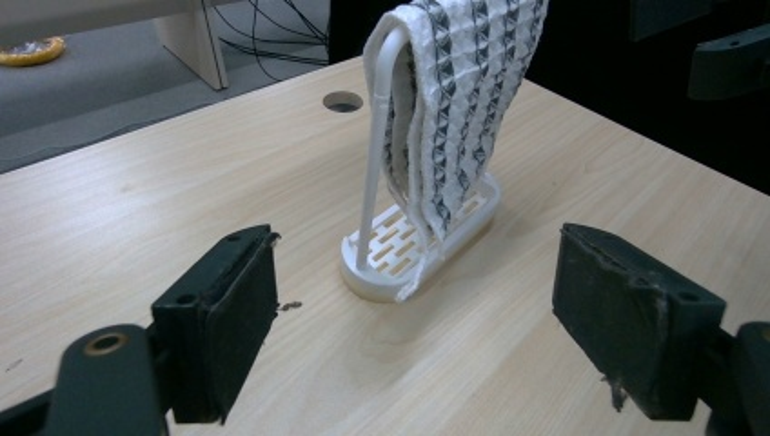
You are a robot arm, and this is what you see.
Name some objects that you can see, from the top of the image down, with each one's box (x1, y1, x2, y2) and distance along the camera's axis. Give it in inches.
- patterned white cloth: [363, 0, 548, 245], 7.4 in
- white towel rack: [341, 27, 501, 302], 12.1 in
- yellow round object: [0, 36, 65, 67], 64.6 in

